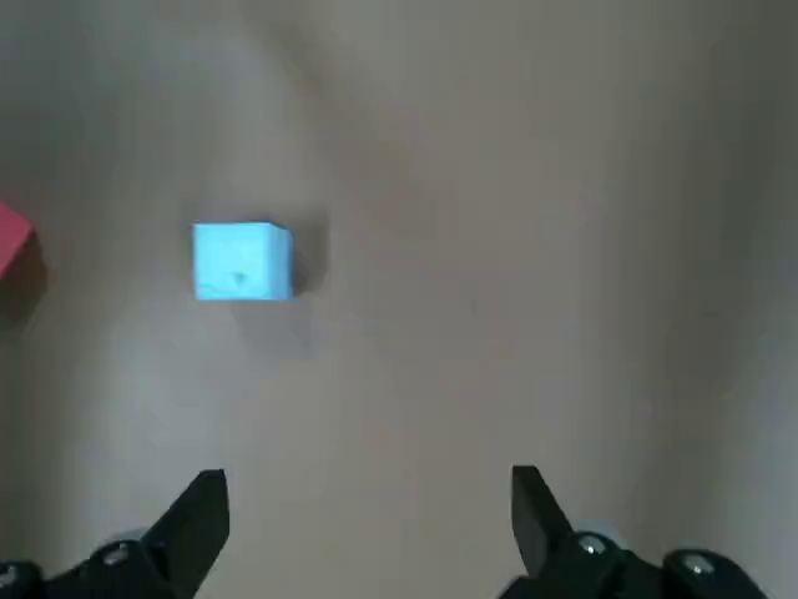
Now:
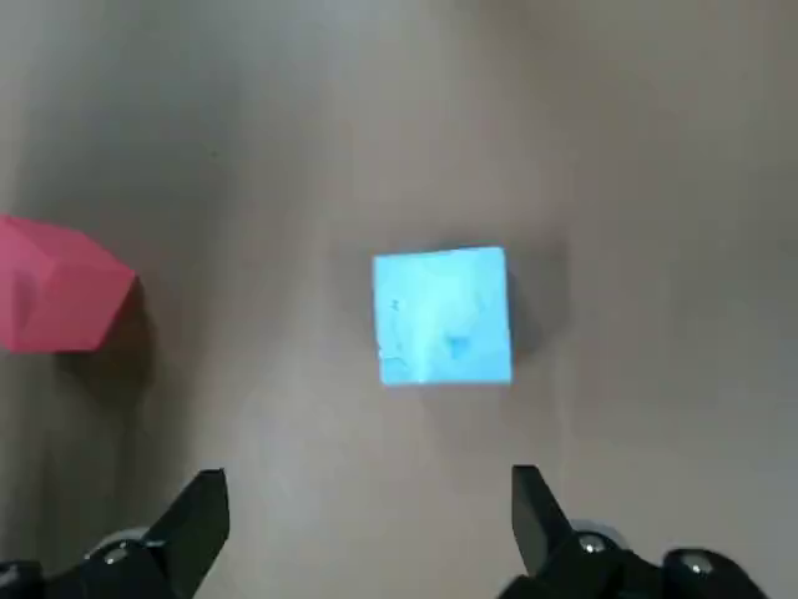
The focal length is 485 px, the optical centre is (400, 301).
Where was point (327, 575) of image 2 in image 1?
[168, 424]
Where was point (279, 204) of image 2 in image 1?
[142, 178]
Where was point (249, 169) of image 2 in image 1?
[120, 151]
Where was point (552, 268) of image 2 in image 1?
[315, 234]
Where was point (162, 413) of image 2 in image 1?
[52, 320]
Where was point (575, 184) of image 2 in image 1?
[332, 182]
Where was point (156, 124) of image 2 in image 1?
[46, 108]
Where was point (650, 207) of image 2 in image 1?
[373, 200]
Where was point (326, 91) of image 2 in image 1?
[177, 102]
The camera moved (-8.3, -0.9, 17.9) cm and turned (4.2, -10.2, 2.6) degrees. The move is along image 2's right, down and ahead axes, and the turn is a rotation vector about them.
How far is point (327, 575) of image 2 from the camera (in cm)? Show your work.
Same point in image 1: (168, 424)
Lens distortion: small
Corrected for the turn = (168, 424) rotated by (-4.2, 10.2, -2.6) degrees = (269, 462)
Disparity in y = 462 - 575 = -113 px
Pixels from centre = 462 - 301 = 161 px
Depth = (focal length * move down - pixels from centre * move ahead) / disparity = (485 * (-0.9) - 161 * 17.9) / (-113) = (-436.5 - 2881.9) / (-113) = -3318.4 / (-113) = 29.4 cm
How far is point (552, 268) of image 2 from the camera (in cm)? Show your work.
Same point in image 1: (315, 234)
Lens distortion: small
Corrected for the turn = (315, 234) rotated by (-4.2, 10.2, -2.6) degrees = (400, 273)
Disparity in x = 400 - 552 = -152 px
Pixels from centre = 400 - 400 = 0 px
Depth = (focal length * move right - pixels from centre * move ahead) / disparity = (485 * (-8.3) - 0 * 17.9) / (-152) = (-4025.5 - 0) / (-152) = -4025.5 / (-152) = 26.5 cm
